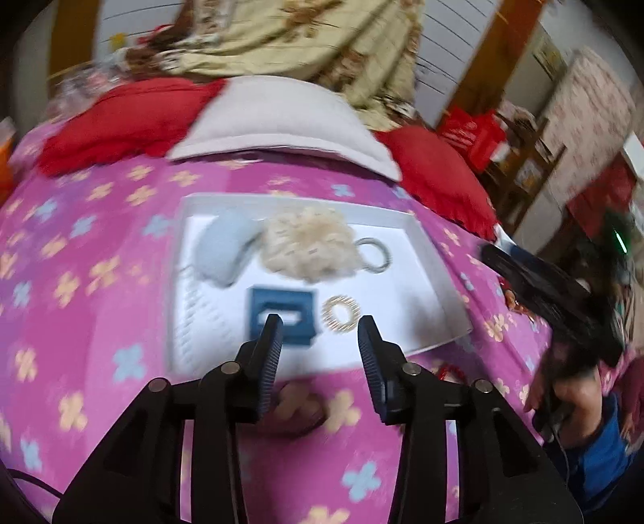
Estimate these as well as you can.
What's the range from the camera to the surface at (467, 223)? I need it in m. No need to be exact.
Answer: 0.49
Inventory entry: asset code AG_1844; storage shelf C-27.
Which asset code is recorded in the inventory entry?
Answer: AG_1844
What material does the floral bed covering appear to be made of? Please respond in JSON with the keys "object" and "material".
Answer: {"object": "floral bed covering", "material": "fabric"}
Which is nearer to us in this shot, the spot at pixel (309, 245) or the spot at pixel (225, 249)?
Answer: spot at pixel (225, 249)
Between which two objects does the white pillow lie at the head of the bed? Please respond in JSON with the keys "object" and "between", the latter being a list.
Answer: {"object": "white pillow", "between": ["left red pillow", "right red pillow"]}
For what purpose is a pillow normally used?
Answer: Supporting the head during sleep
